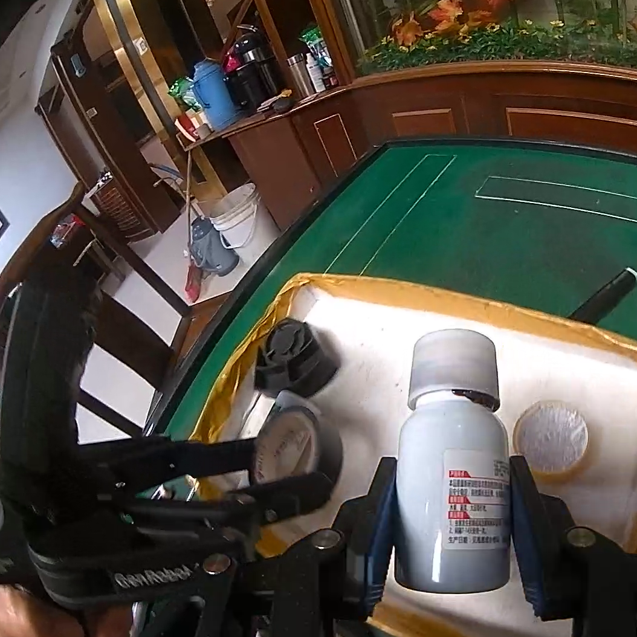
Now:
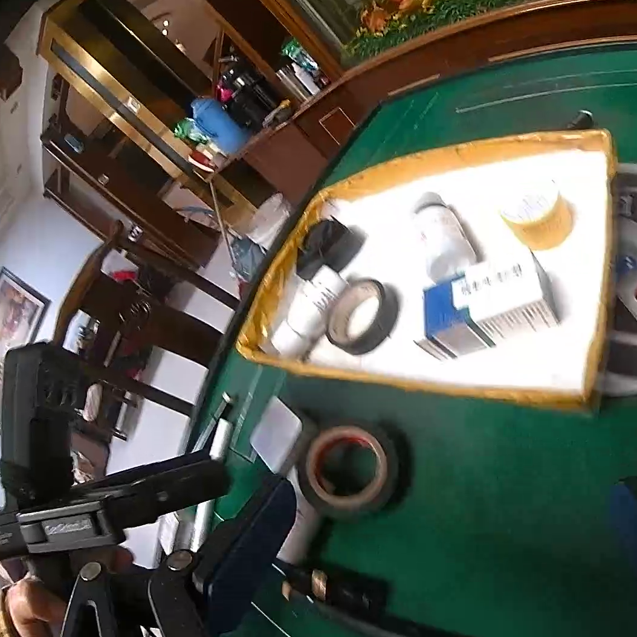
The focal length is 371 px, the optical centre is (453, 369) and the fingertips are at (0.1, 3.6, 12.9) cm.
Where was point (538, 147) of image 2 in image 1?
[585, 340]
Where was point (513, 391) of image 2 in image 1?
out of view
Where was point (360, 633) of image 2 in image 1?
out of view
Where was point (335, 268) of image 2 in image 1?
[299, 394]
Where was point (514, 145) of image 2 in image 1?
[556, 328]
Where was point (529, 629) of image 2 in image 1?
out of view
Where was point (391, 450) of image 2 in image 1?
out of view
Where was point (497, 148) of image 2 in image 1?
[535, 323]
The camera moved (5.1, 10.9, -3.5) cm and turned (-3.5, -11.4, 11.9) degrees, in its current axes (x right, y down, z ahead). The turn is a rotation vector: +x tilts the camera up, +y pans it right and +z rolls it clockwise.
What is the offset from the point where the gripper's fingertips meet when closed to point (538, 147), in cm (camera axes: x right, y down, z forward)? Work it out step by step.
Same point in image 1: (585, 340)
Lens distortion: too large to triangulate
Depth ~ 22.5 cm
Right of the camera ~ 6.1 cm
Down from the camera ~ -15.8 cm
From the fingertips = (right, down, depth) - fingertips = (6.1, -15.8, 22.5) - (0.1, 3.6, 12.9) = (6.0, -19.4, 9.6) cm
Between the fingers? no
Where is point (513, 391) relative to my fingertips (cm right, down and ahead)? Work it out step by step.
Same point in image 1: out of view, so can't triangulate
Depth ~ 15.9 cm
Right of the camera = (x - centre x) * depth / focal length = (513 - 453) * 15.9 / 371 = 2.6 cm
Down from the camera = (y - centre y) * depth / focal length = (391 - 369) * 15.9 / 371 = 0.9 cm
From the fingertips = (right, down, depth) - fingertips = (2.6, 0.9, 15.9) - (0.1, 3.6, 12.9) = (2.5, -2.7, 3.0) cm
Between the fingers? no
